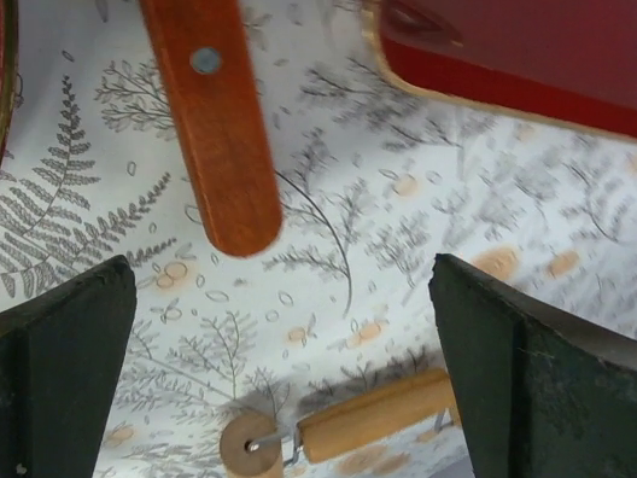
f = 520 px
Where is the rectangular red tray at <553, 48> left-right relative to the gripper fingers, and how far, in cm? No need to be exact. 10 centimeters right
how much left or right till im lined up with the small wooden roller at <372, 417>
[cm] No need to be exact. 5 centimeters right
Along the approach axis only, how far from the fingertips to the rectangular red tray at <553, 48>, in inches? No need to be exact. approx. 3 inches
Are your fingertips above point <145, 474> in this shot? yes
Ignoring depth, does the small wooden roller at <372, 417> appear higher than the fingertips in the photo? no
